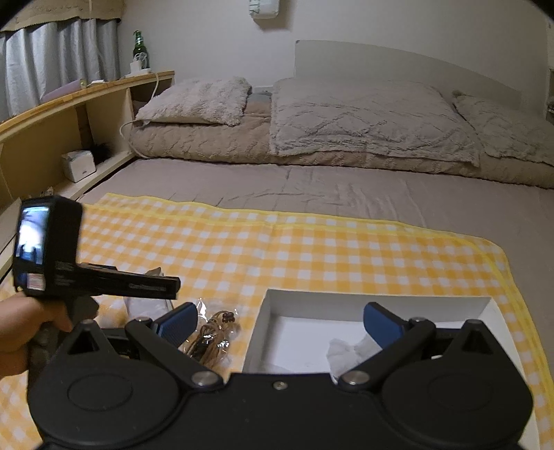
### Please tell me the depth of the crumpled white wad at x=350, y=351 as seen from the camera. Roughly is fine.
0.25 m

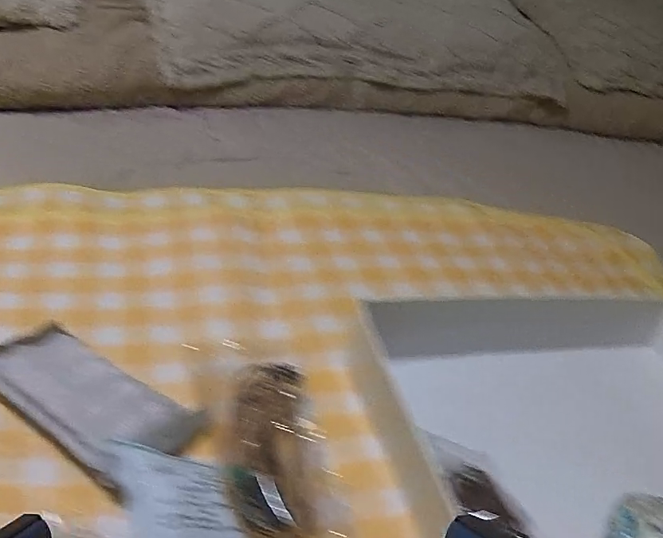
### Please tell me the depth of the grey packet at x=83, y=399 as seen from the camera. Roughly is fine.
0.31 m

